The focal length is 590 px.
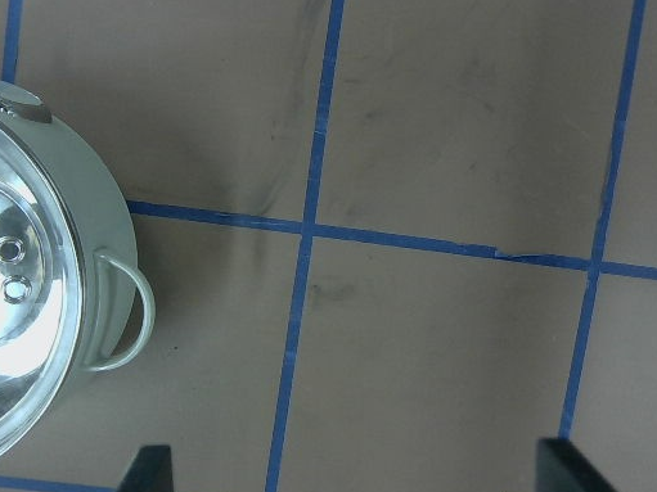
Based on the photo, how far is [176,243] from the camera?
0.467 meters

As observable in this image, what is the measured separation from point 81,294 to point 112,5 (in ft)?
0.784

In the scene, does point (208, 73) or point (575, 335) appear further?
point (575, 335)

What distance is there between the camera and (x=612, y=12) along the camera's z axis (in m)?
0.469

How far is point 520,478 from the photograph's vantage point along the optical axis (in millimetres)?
511

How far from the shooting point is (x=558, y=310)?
496mm

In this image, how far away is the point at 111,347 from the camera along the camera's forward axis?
1.270 ft

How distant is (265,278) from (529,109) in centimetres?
24.9

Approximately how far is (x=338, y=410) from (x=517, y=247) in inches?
7.78

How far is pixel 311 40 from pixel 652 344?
37.5 cm

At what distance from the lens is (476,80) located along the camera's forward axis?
46.8cm

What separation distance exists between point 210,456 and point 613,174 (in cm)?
40.1

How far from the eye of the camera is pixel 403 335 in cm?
48.9

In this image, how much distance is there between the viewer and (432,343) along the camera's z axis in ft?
1.614

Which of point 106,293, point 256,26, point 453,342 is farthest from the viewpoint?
point 453,342

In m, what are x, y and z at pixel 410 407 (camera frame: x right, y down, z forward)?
(0.068, 0.134, 0.497)

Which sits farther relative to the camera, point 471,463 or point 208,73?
point 471,463

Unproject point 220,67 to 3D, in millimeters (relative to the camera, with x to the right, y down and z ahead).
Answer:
(-84, -138, 454)

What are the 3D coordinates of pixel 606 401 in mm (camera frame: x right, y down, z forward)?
(233, 130, 508)

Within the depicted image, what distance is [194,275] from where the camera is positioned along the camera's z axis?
472 mm

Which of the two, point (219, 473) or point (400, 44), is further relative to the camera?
point (219, 473)

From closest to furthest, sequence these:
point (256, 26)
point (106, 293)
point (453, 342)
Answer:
point (106, 293) < point (256, 26) < point (453, 342)

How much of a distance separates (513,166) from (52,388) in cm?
36.8
